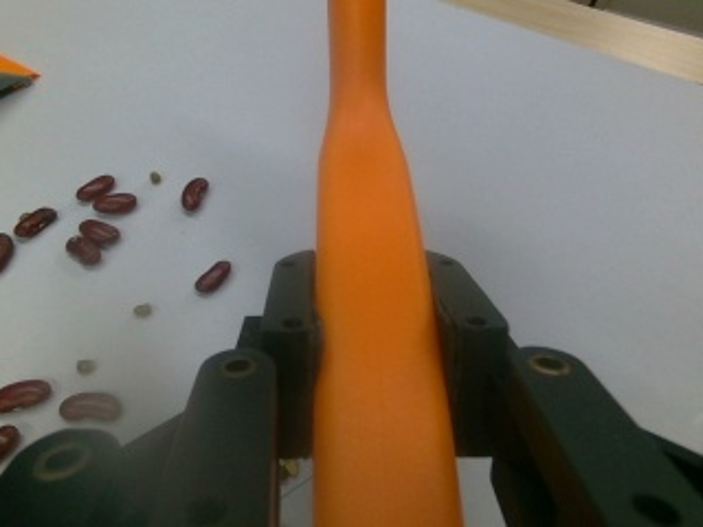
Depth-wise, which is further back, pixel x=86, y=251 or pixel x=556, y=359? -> pixel x=86, y=251
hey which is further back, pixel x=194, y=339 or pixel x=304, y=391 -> pixel x=194, y=339
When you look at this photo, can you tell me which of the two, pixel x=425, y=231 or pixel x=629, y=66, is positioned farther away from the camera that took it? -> pixel x=629, y=66
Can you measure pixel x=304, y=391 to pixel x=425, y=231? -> 12.4 centimetres
